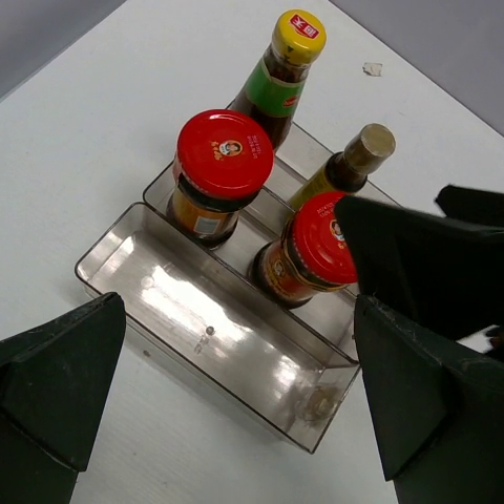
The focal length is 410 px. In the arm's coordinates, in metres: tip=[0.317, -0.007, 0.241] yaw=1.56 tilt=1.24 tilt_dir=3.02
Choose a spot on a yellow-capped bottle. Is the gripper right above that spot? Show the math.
Yellow-capped bottle: pixel (280, 85)
Going straight down, the gripper lands at: (165, 359)
Gap right in the picture ~ 0.045 m
Gap up in the picture ~ 0.168 m
Picture right, in the arm's axes = (cos(yaw), sin(yaw)) = (cos(1.56), sin(1.56)) = (0.011, 1.000)
Picture up, in the arm's axes = (-sin(yaw), cos(yaw)) = (-1.000, 0.011)
Move = gap right * picture right + gap up * picture up = 0.045 * (0.011, 1.000) + 0.168 * (-1.000, 0.011) = (-0.168, 0.047) m
Goal = tip + move = (0.317, -0.007) + (-0.168, 0.047) = (0.149, 0.040) m
Length of the move = sqrt((-0.168)**2 + 0.047**2) = 0.174 m
Lined up (within 0.02 m)? 0.174 >= 0.02, so no
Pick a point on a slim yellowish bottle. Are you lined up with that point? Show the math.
Slim yellowish bottle: pixel (355, 158)
Going straight down, the gripper lands at: (165, 359)
Gap right in the picture ~ 0.110 m
Gap up in the picture ~ 0.134 m
Picture right, in the arm's axes = (cos(yaw), sin(yaw)) = (cos(1.56), sin(1.56)) = (0.011, 1.000)
Picture up, in the arm's axes = (-sin(yaw), cos(yaw)) = (-1.000, 0.011)
Move = gap right * picture right + gap up * picture up = 0.110 * (0.011, 1.000) + 0.134 * (-1.000, 0.011) = (-0.133, 0.111) m
Goal = tip + move = (0.317, -0.007) + (-0.133, 0.111) = (0.184, 0.104) m
Length of the move = sqrt((-0.133)**2 + 0.111**2) = 0.173 m
Lined up (within 0.02 m)? 0.173 >= 0.02, so no
